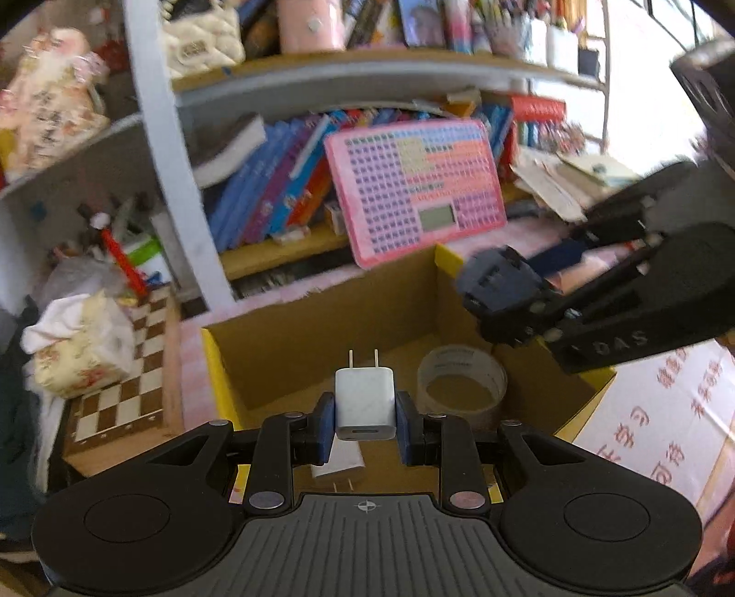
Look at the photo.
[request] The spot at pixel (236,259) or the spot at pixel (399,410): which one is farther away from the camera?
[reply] spot at pixel (236,259)
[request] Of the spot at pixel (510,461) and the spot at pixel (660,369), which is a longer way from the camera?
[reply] spot at pixel (660,369)
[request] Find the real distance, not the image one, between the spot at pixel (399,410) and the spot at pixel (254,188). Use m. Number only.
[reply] 0.483
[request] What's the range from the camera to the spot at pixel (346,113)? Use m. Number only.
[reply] 0.493
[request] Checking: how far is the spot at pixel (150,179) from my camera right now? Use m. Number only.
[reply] 0.557
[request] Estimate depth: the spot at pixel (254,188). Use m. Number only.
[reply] 0.497
